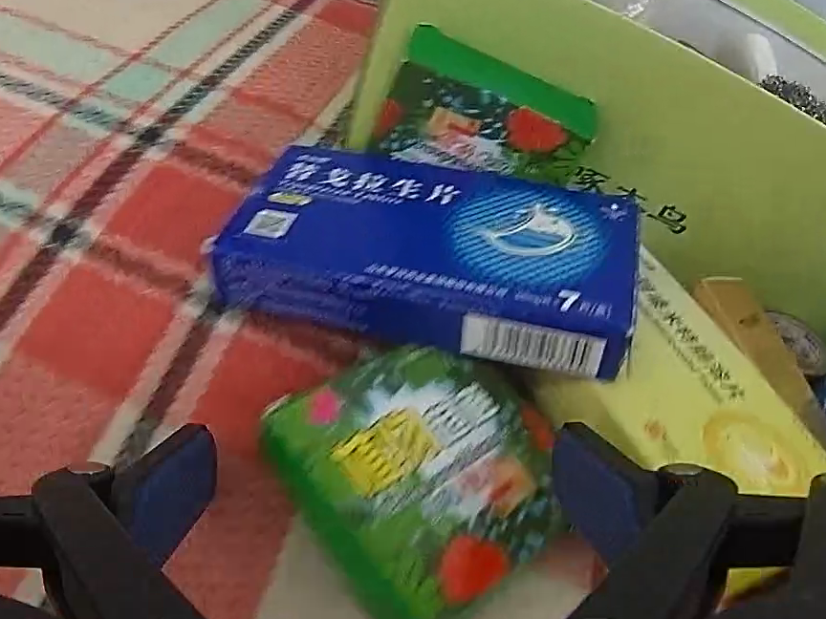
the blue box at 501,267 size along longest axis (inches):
4.2
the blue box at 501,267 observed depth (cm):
17.2
